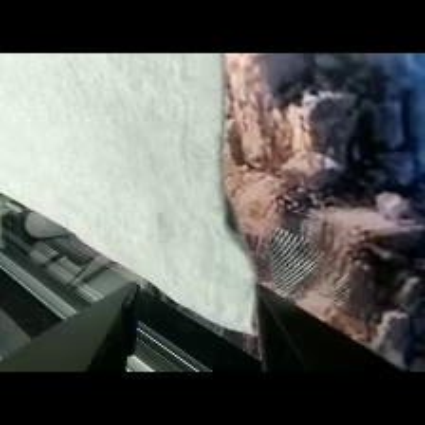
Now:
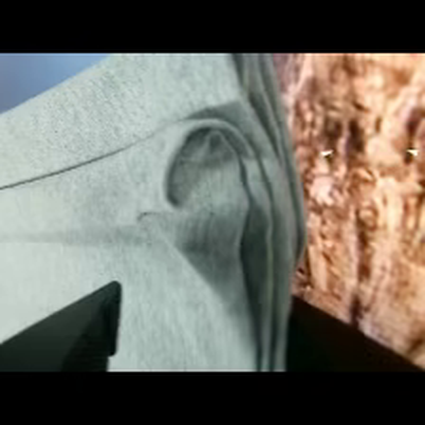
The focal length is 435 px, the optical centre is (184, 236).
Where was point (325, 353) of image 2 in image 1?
on the gripper
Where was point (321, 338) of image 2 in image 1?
on the gripper
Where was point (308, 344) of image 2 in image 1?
on the gripper
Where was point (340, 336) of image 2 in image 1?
on the gripper
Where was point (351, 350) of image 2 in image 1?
on the gripper
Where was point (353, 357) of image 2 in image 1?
on the gripper
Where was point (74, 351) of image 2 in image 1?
on the gripper
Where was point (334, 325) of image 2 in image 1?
on the gripper
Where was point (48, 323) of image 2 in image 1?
on the gripper
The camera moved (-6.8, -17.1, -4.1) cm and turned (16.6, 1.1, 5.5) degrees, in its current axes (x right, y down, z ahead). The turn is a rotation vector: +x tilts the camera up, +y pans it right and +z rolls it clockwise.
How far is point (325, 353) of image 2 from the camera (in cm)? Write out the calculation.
In image 1: it moves with the camera, so can't triangulate
Estimated depth: about 14.0 cm
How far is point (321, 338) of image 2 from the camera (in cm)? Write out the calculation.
In image 1: it moves with the camera, so can't triangulate
Estimated depth: about 14.4 cm
